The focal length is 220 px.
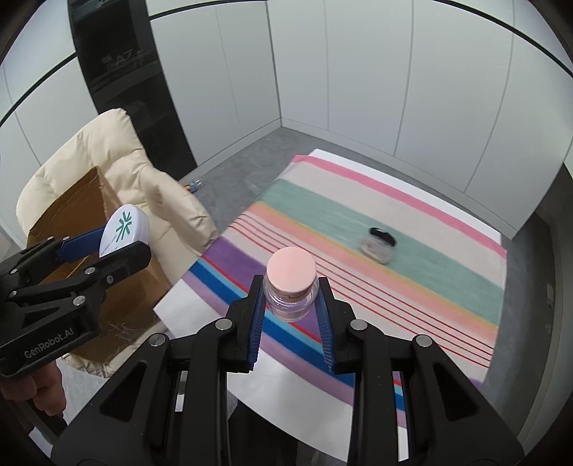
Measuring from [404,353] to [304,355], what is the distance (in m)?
0.251

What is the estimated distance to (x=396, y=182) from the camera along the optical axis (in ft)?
1.520

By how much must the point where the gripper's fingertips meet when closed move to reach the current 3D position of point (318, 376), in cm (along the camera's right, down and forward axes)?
(4.1, 17.0, 11.9)

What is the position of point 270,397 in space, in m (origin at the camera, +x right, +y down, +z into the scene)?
(-0.023, 0.235, 0.234)

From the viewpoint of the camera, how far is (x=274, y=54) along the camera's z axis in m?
1.147

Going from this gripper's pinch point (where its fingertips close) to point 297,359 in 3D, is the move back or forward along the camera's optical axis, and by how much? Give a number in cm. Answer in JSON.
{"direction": "forward", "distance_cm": 13.7}

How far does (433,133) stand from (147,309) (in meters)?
1.280

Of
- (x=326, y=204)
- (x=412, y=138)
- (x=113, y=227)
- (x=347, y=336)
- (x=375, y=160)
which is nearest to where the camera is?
(x=347, y=336)

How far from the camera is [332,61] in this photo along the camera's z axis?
3.144ft

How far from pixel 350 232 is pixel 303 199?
0.124 m

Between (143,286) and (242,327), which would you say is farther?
(143,286)

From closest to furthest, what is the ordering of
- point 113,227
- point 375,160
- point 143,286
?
point 113,227, point 143,286, point 375,160

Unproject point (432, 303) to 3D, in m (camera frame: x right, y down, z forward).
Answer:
(0.238, 0.128, 0.287)

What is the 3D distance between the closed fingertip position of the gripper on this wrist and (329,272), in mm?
231

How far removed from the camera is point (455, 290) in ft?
0.955

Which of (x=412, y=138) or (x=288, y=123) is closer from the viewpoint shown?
(x=412, y=138)

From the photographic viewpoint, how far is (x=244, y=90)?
46.63 inches

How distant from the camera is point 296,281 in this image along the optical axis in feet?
0.263

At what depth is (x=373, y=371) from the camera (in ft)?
0.164

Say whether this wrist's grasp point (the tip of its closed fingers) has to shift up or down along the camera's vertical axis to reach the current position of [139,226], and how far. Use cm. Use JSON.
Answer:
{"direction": "up", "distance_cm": 3.6}

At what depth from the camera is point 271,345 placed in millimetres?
283

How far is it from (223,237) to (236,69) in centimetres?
115.9

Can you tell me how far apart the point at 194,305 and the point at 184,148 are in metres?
1.056

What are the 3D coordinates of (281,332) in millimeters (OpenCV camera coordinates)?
(-8, 155, 293)

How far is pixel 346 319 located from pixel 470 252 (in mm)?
427

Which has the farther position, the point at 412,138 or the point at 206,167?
the point at 206,167

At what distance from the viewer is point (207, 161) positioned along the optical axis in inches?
50.39
